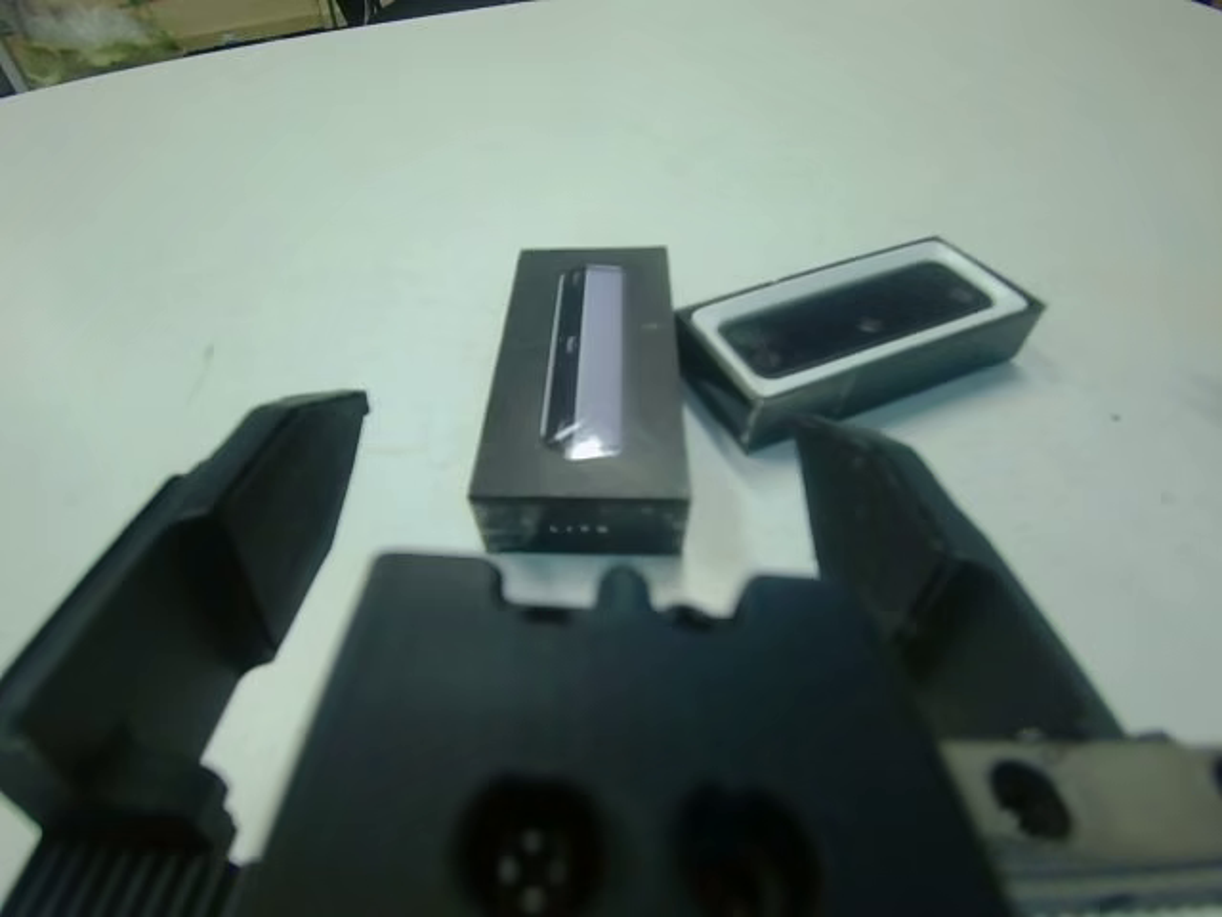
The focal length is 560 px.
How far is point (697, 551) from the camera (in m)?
0.144
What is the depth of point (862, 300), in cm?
17.7
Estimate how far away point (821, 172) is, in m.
0.277
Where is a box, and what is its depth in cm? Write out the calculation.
Pixel: (583, 453)
Edge pixels: (489, 401), (680, 401)
Apparent size = 680 - 489 = 191 px
Actual size: about 5.1 cm
Distance from the camera = focal length * actual size / apparent size = 560 * 5.1 / 191 = 15.0 cm
